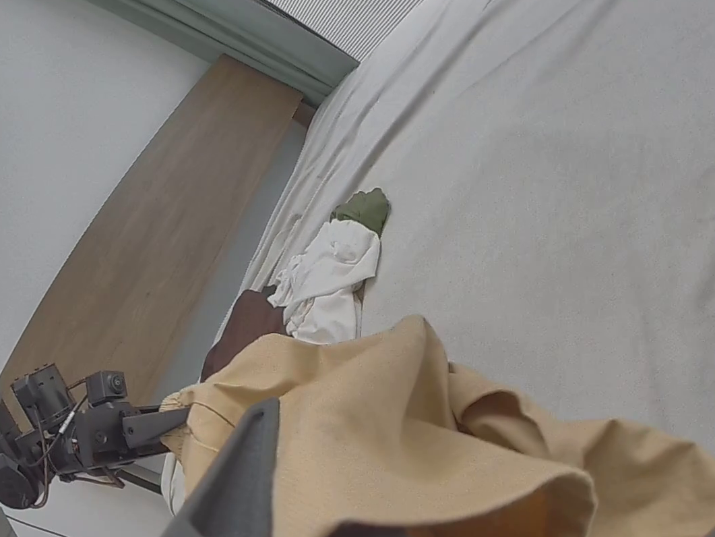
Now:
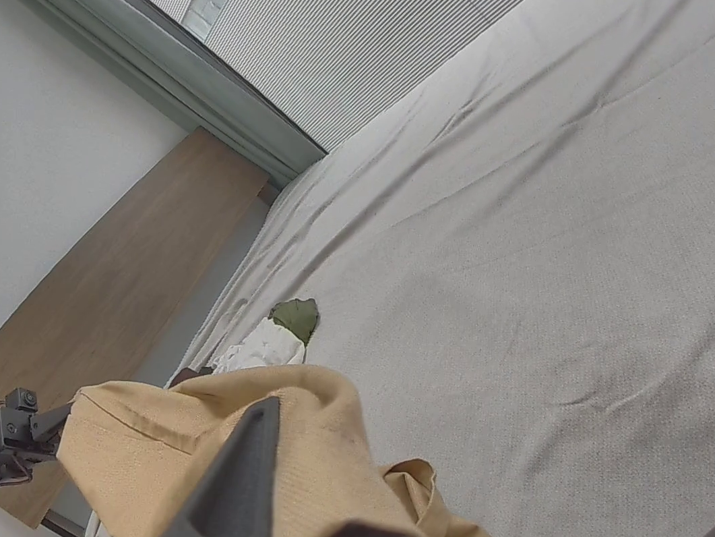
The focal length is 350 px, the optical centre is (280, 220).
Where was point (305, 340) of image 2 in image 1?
[378, 230]
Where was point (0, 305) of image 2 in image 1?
[48, 263]
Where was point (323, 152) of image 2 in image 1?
[356, 61]
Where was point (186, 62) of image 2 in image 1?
out of view
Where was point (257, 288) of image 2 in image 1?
[311, 200]
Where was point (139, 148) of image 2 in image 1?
[165, 83]
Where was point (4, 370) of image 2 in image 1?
[61, 326]
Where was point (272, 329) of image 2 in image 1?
[339, 227]
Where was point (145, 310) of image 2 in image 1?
[195, 244]
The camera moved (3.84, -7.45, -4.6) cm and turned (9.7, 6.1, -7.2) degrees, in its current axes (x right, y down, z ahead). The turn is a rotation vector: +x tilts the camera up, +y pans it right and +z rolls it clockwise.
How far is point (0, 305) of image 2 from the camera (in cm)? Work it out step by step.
In image 1: (48, 263)
Lens distortion: too large to triangulate
Estimated depth: about 84.7 cm
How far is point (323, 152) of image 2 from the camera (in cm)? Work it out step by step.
In image 1: (356, 61)
Lens distortion: too large to triangulate
Estimated depth: about 141.5 cm
